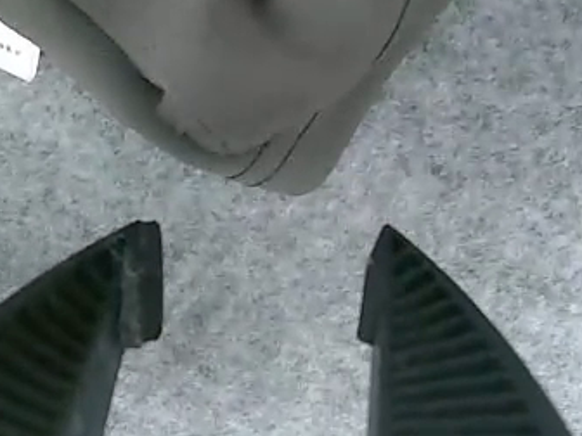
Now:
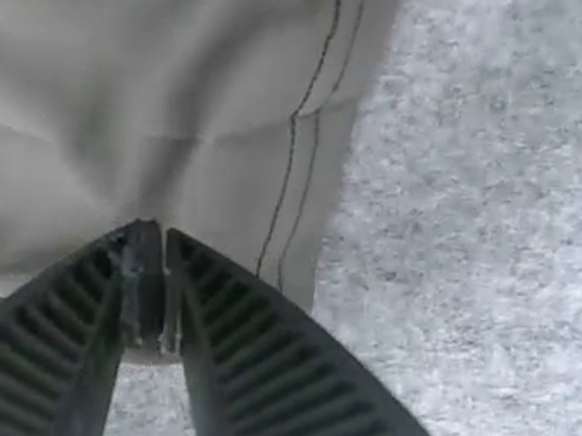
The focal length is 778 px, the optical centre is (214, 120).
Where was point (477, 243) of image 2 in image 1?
[530, 163]
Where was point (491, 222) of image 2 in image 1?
[553, 145]
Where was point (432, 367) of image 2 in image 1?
hidden
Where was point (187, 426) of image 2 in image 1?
hidden
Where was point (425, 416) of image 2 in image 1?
hidden
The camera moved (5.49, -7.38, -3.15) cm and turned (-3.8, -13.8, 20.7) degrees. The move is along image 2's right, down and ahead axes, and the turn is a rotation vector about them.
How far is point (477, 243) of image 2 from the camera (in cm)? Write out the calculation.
Same point in image 1: (530, 163)
Lens distortion: small
Corrected for the turn = (530, 163) rotated by (3.8, 13.8, -20.7) degrees = (759, -54)
Shift in y = -54 − 243 = -297 px
Pixels from centre = -54 − 120 = -174 px
Depth = (focal length × move down − pixels from centre × move ahead) / shift = (778 × (-7.38) − (-174) × (-3.15)) / (-297) = (-5741.64 − 548.1) / (-297) = -6289.74 / (-297) = 21.2 cm
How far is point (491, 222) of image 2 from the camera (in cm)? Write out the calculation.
Same point in image 1: (553, 145)
Lens distortion: small
Corrected for the turn = (553, 145) rotated by (3.8, 13.8, -20.7) degrees = (780, -84)
Shift in y = -84 − 222 = -306 px
Pixels from centre = -84 − 120 = -204 px
Depth = (focal length × move down − pixels from centre × move ahead) / shift = (778 × (-7.38) − (-204) × (-3.15)) / (-306) = (-5741.64 − 642.6) / (-306) = -6384.24 / (-306) = 20.9 cm
